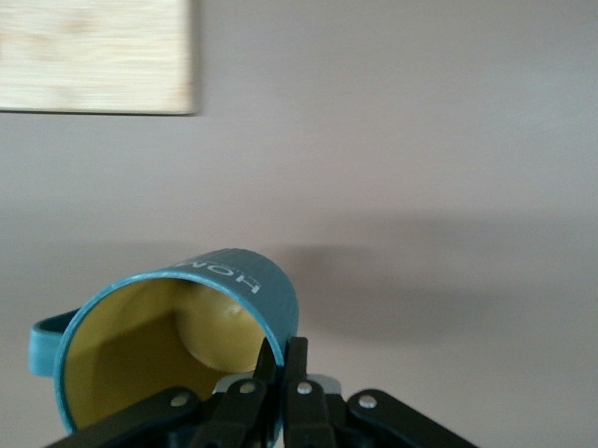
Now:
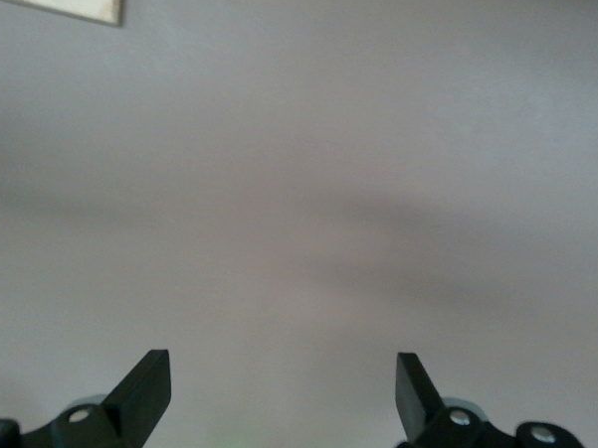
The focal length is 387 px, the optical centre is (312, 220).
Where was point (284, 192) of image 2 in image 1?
[464, 295]
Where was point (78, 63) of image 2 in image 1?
[152, 172]
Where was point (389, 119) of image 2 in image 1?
out of view
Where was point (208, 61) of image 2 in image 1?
[331, 131]
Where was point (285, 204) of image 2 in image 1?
[468, 311]
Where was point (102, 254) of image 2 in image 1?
hidden
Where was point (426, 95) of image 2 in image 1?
out of view
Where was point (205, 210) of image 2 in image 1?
[353, 341]
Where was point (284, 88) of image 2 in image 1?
[445, 148]
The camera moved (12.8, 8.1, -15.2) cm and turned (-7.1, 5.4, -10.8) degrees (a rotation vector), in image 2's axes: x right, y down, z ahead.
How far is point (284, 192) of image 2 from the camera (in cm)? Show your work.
In image 1: (464, 295)
Lens distortion: small
Without the rotation = (464, 295) rotated by (7.1, -5.4, 10.8) degrees = (410, 267)
Shift in x = 410 - 284 = 126 px
Pixels from centre = 410 - 312 = 98 px
Depth = (focal length * move right - pixels from centre * move ahead) / shift = (387 * 12.8 - 98 * (-15.2)) / 126 = (4953.6 - (-1489.6)) / 126 = 6443.2 / 126 = 51.1 cm
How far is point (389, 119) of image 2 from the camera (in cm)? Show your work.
In image 1: out of view, so can't triangulate
Depth ≈ 48.7 cm
